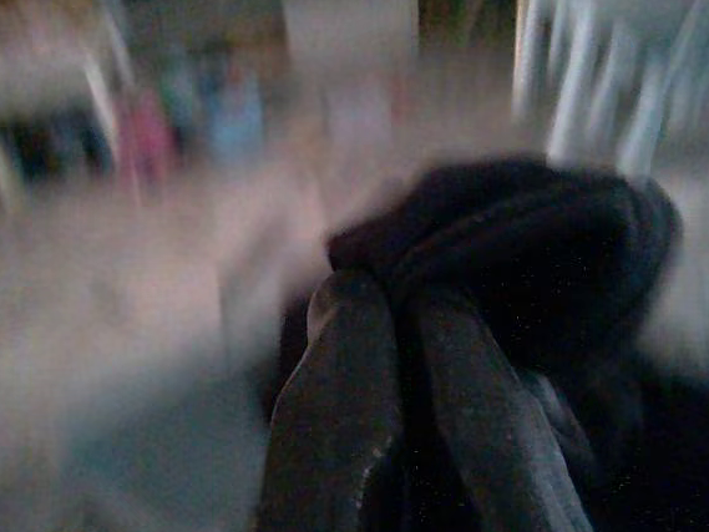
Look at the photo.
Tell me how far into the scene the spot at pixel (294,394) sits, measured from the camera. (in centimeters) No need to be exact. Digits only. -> 6
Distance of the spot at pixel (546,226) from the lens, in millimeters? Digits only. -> 83
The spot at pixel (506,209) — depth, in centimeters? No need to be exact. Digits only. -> 8
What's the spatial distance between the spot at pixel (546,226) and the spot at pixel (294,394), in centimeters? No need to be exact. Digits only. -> 5
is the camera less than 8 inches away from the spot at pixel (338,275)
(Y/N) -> Y
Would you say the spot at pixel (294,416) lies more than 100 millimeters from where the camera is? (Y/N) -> N
